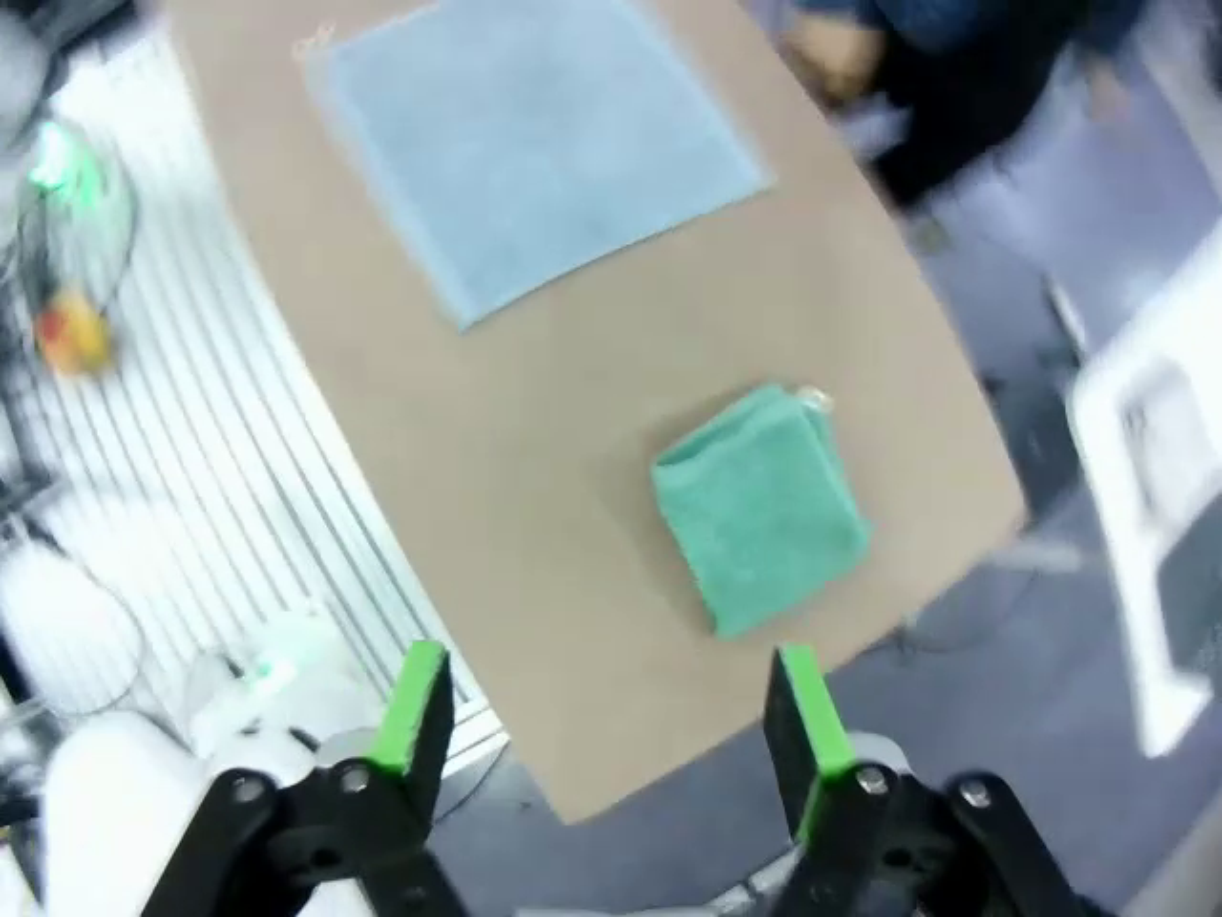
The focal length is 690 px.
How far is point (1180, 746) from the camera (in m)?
1.893
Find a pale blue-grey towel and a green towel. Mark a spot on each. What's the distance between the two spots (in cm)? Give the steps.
Pale blue-grey towel: at (527, 138), depth ≈ 59.9 cm
Green towel: at (757, 505), depth ≈ 59.8 cm
Gap across the image ≈ 40.1 cm
Depth gap = 59.9 − 59.8 = 0.1 cm
Total distance = √(gap across the image² + depth gap²) = √(40.1² + 0.1²) = 40.1 cm
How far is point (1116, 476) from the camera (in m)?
0.740
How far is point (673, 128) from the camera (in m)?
0.627
